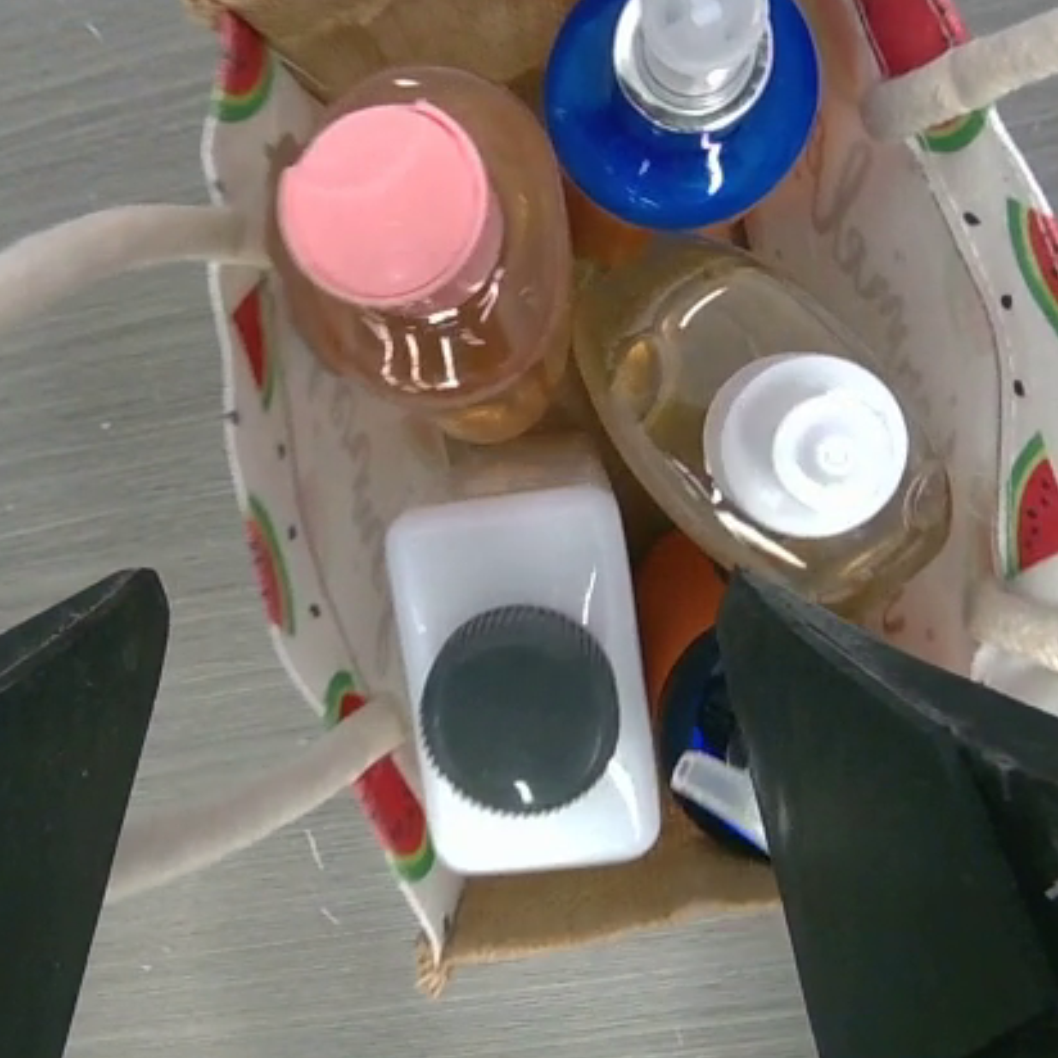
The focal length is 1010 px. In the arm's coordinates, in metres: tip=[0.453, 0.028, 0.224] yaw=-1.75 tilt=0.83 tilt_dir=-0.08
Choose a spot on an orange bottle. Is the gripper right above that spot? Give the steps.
Orange bottle: pixel (679, 604)
Going straight down, the gripper lands at: (465, 557)
Gap right in the picture ≈ 0.046 m
Gap up in the picture ≈ -0.020 m
Picture right, in the arm's axes = (cos(yaw), sin(yaw)) = (cos(-1.75), sin(-1.75)) = (-0.178, -0.984)
Picture up, in the arm's axes = (-sin(yaw), cos(yaw)) = (0.984, -0.178)
Move = gap right × picture right + gap up × picture up = 0.046 × (-0.178, -0.984) + (-0.020) × (0.984, -0.178) = (-0.028, -0.042) m
Goal = tip + move = (0.453, 0.028) + (-0.028, -0.042) = (0.425, -0.014) m
Length of the move = √((-0.028)² + (-0.042)²) = 0.050 m
Lined up (within 0.02 m)? 0.050 ≥ 0.02, so no
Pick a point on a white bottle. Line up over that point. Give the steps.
White bottle: pixel (520, 694)
Going straight down, the gripper lands at: (465, 557)
Gap right in the picture ≈ 0.011 m
Gap up in the picture ≈ -0.022 m
Picture right, in the arm's axes = (cos(yaw), sin(yaw)) = (cos(-1.75), sin(-1.75)) = (-0.178, -0.984)
Picture up, in the arm's axes = (-sin(yaw), cos(yaw)) = (0.984, -0.178)
Move = gap right × picture right + gap up × picture up = 0.011 × (-0.178, -0.984) + (-0.022) × (0.984, -0.178) = (-0.024, -0.007) m
Goal = tip + move = (0.453, 0.028) + (-0.024, -0.007) = (0.429, 0.021) m
Length of the move = √((-0.024)² + (-0.007)²) = 0.025 m
Lined up before the move (within 0.02 m)? 0.025 ≥ 0.02, so no
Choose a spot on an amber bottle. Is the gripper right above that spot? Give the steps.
Amber bottle: pixel (776, 448)
Going straight down, the gripper lands at: (465, 557)
Gap right in the picture ≈ 0.052 m
Gap up in the picture ≈ 0.021 m
Picture right, in the arm's axes = (cos(yaw), sin(yaw)) = (cos(-1.75), sin(-1.75)) = (-0.178, -0.984)
Picture up, in the arm's axes = (-sin(yaw), cos(yaw)) = (0.984, -0.178)
Move = gap right × picture right + gap up × picture up = 0.052 × (-0.178, -0.984) + 0.021 × (0.984, -0.178) = (0.011, -0.055) m
Goal = tip + move = (0.453, 0.028) + (0.011, -0.055) = (0.464, -0.027) m
Length of the move = √(0.011² + (-0.055)²) = 0.056 m
Lined up (within 0.02 m)? 0.056 ≥ 0.02, so no
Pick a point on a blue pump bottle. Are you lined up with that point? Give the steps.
Blue pump bottle: pixel (686, 60)
Going straight down, the gripper lands at: (465, 557)
Gap right in the picture ≈ 0.038 m
Gap up in the picture ≈ 0.085 m
Picture right, in the arm's axes = (cos(yaw), sin(yaw)) = (cos(-1.75), sin(-1.75)) = (-0.178, -0.984)
Picture up, in the arm's axes = (-sin(yaw), cos(yaw)) = (0.984, -0.178)
Move = gap right × picture right + gap up × picture up = 0.038 × (-0.178, -0.984) + 0.085 × (0.984, -0.178) = (0.077, -0.053) m
Goal = tip + move = (0.453, 0.028) + (0.077, -0.053) = (0.530, -0.025) m
Length of the move = √(0.077² + (-0.053)²) = 0.093 m
Lined up (within 0.02 m)? 0.093 ≥ 0.02, so no
